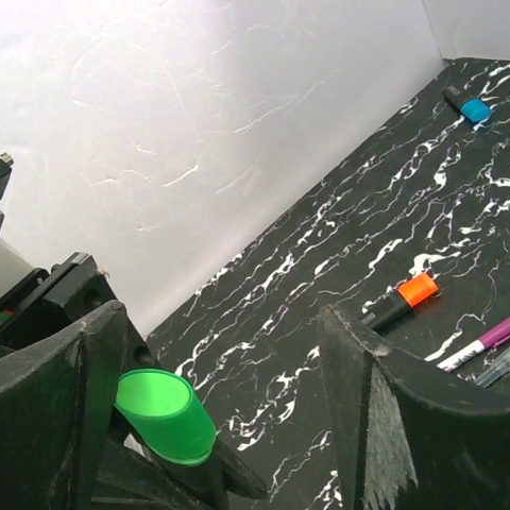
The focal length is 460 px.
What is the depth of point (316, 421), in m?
0.46
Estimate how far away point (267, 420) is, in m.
0.49
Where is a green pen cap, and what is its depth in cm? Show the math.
Pixel: (158, 403)
Edges: (141, 436), (194, 392)
Apparent span = sqrt((194 - 141)^2 + (436 - 392)^2) = 69 px
True span: about 2.2 cm
Distance = focal length * true span / apparent span = 460 * 2.2 / 69 = 14.7 cm
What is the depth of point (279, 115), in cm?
68.9
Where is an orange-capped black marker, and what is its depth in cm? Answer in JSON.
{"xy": [395, 305], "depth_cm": 48.1}
